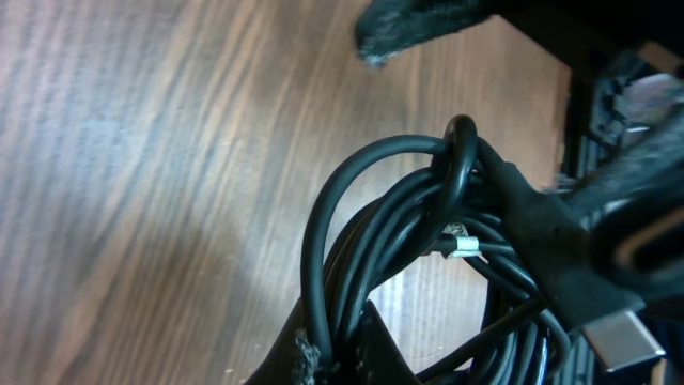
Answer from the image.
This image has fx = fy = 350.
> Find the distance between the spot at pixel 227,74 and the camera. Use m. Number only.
0.204
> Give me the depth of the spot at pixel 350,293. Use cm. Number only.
8.3
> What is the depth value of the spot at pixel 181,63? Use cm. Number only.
19.2
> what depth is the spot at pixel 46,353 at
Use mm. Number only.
160
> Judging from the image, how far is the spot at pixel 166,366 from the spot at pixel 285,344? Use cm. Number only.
15.4
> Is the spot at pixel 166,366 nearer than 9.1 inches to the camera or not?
Yep
